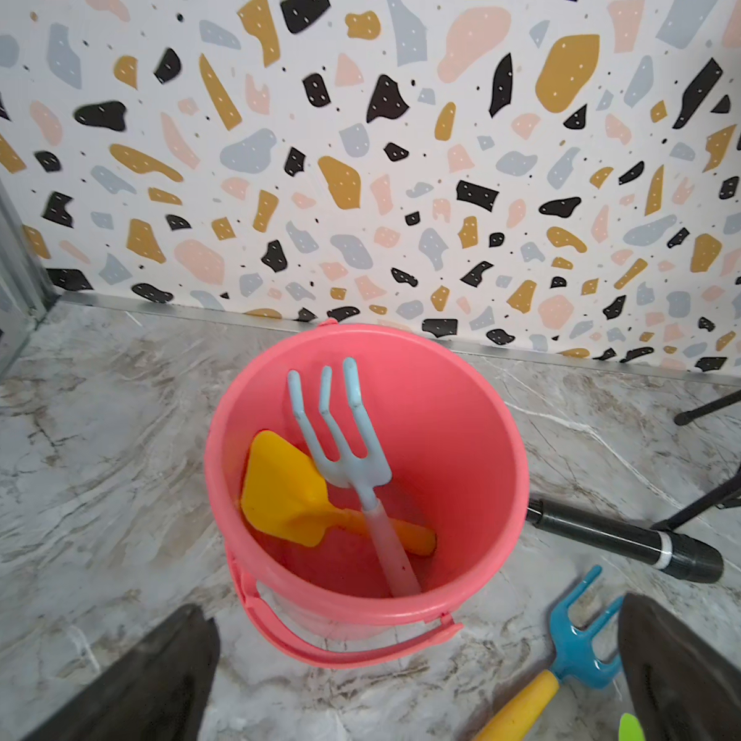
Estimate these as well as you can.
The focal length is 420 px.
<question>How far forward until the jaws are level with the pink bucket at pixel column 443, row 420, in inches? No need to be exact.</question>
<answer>Approx. 10 inches.</answer>
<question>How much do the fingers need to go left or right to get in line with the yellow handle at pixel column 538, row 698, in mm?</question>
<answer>Right 101 millimeters.</answer>
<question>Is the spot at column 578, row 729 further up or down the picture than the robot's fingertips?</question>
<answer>The spot at column 578, row 729 is further down in the picture.</answer>
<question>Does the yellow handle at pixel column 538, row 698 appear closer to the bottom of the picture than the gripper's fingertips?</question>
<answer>Yep.</answer>
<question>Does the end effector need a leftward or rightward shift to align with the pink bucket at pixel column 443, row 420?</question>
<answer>Right.</answer>
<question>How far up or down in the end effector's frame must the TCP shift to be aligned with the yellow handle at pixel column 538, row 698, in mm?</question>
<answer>Down 288 millimeters.</answer>
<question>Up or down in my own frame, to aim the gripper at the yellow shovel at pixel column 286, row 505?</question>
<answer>Down.</answer>
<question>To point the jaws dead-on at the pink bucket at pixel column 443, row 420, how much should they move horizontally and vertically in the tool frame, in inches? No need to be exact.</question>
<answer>Right 1 inch, down 4 inches.</answer>
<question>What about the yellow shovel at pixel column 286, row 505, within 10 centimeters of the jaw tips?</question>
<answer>Nope.</answer>
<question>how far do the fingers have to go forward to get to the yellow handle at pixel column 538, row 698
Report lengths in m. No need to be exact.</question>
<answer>Approx. 0.14 meters.</answer>
